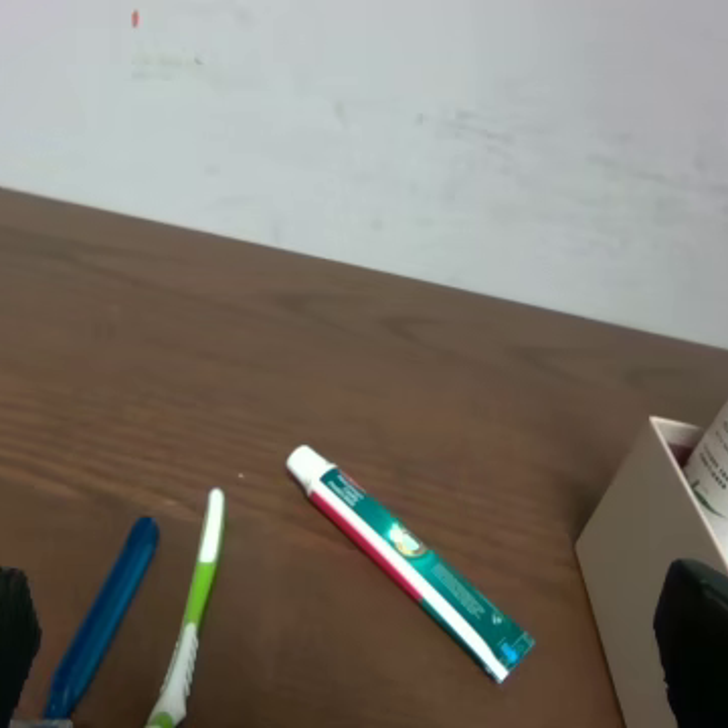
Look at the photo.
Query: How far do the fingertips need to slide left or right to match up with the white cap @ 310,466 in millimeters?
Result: 10 to the left
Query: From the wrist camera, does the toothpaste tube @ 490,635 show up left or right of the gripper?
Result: right
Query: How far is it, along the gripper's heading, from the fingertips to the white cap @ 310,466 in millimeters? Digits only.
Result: 212
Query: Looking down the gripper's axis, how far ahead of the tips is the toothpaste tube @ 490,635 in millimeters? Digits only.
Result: 134
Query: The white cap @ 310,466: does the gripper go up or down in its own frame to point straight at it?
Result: down
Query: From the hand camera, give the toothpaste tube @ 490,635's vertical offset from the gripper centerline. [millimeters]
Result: 159 down
